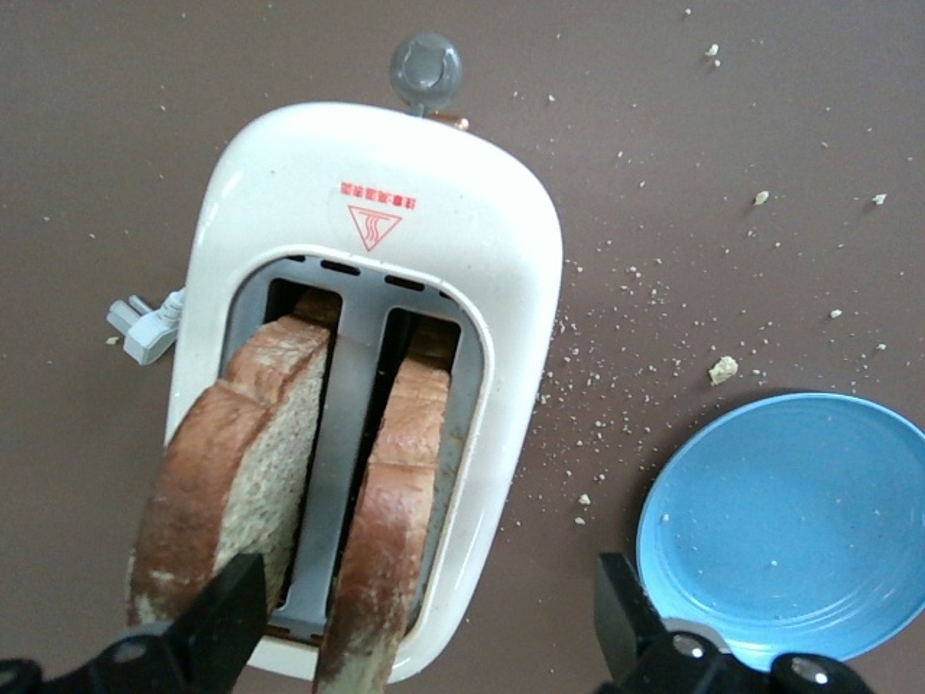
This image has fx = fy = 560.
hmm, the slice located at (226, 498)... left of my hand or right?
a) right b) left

b

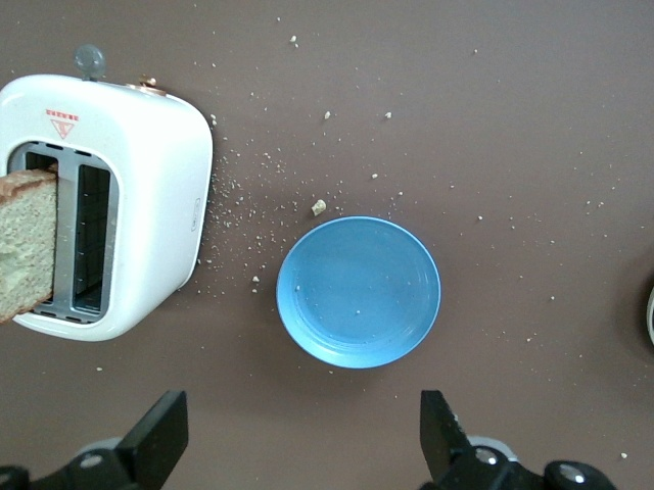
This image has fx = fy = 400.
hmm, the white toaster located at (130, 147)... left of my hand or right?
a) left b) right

a

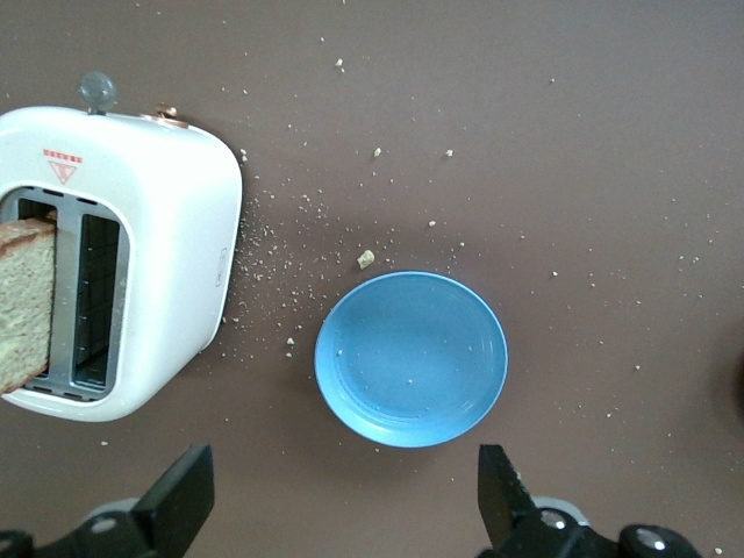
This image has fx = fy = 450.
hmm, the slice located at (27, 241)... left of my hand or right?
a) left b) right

a

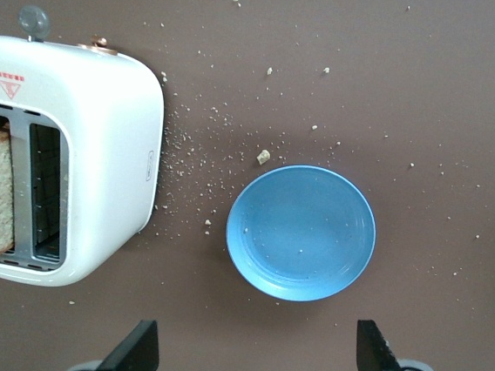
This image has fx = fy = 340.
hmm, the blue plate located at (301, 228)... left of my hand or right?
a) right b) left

a

